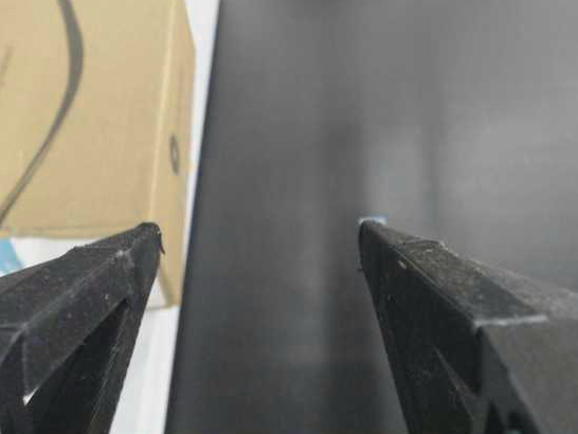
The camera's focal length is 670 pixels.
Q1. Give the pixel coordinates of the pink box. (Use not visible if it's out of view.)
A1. not visible

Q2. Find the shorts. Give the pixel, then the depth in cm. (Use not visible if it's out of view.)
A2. not visible

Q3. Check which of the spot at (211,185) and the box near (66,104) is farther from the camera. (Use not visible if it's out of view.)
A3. The spot at (211,185)

